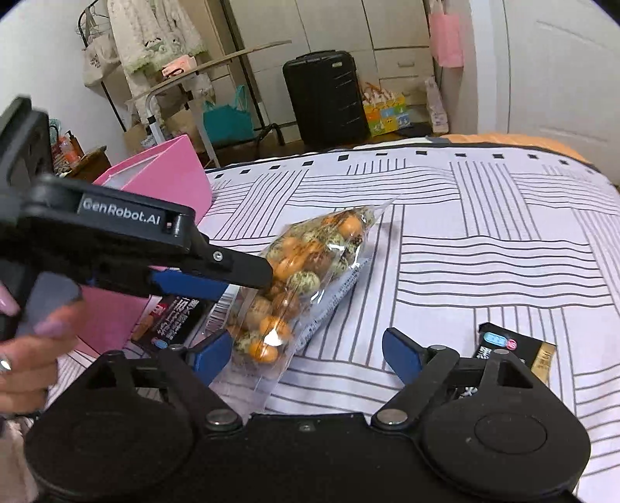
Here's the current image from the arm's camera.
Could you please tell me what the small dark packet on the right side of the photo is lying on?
It is lying on the white bedspread with dark lines.
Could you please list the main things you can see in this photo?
I can see a clear packet of round orange and greenish pieces, a pink box, small dark packets, a patterned bedspread, a black suitcase, some bags and hanging clothes.
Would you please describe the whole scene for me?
A hand-held black gripper with blue pads reaches over a bed, with a packet of round pieces near its jaws. Other small items lie on the bed around it. Behind the bed are pale cabinets, luggage, bags and clothes hanging on a rack.
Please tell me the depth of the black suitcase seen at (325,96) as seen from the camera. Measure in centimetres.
123.6 centimetres
